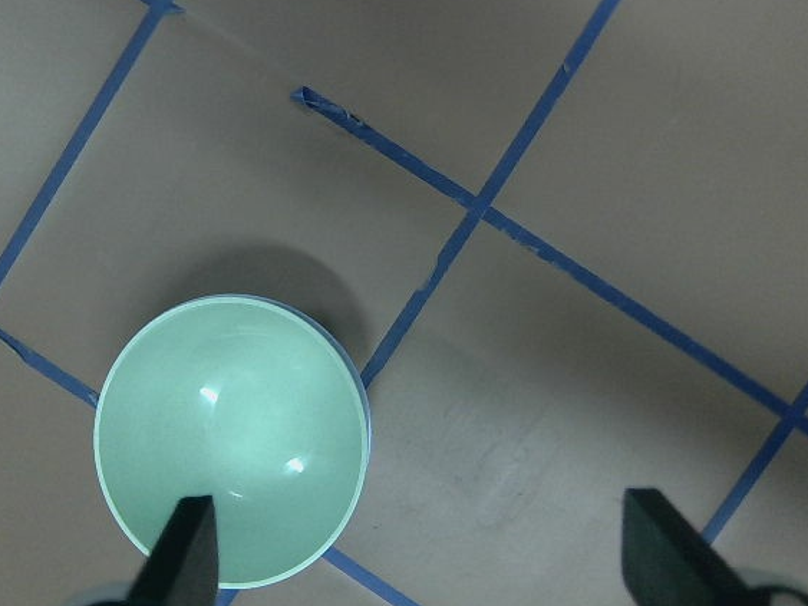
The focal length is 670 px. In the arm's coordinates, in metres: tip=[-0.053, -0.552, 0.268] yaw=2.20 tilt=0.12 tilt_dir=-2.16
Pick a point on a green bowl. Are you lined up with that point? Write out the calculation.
Green bowl: at (231, 438)
Going straight down, the gripper lands at: (402, 356)
Error right in the picture ≈ -0.109 m
Error up in the picture ≈ -0.049 m
Picture right, in the arm's axes = (cos(yaw), sin(yaw)) = (cos(2.20), sin(2.20)) = (-0.589, 0.808)
Picture up, in the arm's axes = (-sin(yaw), cos(yaw)) = (-0.808, -0.589)
Move = error right · picture right + error up · picture up = -0.109 · (-0.589, 0.808) + (-0.049) · (-0.808, -0.589) = (0.104, -0.059) m
Target = tip + move = (-0.053, -0.552) + (0.104, -0.059) = (0.051, -0.611) m
Length of the move = √(0.104² + (-0.059)²) = 0.120 m
Lined up (within 0.02 m)? 0.120 ≥ 0.02, so no
